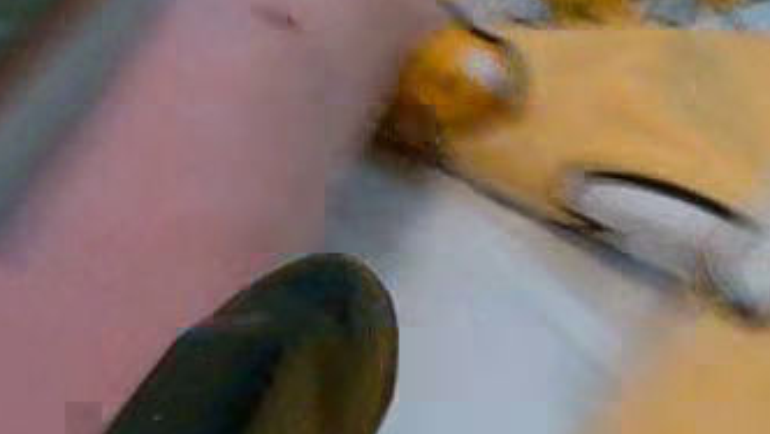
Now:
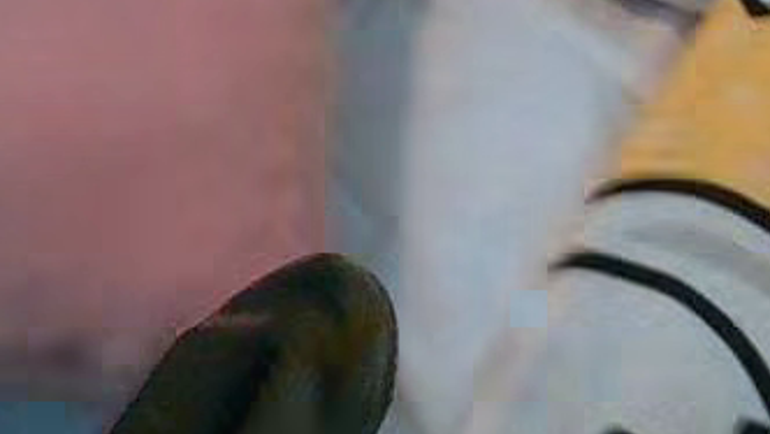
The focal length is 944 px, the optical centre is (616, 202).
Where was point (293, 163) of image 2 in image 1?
out of view
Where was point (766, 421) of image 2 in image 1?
out of view
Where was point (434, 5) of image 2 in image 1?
[407, 261]
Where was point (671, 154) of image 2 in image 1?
out of view
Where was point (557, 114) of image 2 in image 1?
[524, 405]
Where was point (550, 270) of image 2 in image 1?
out of view
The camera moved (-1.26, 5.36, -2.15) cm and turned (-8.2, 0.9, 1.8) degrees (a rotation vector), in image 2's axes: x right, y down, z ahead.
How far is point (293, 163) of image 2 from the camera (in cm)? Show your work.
In image 1: out of view, so can't triangulate
Depth by eye ≈ 22.6 cm
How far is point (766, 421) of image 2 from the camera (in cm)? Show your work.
In image 1: out of view, so can't triangulate
Depth by eye ≈ 23.8 cm
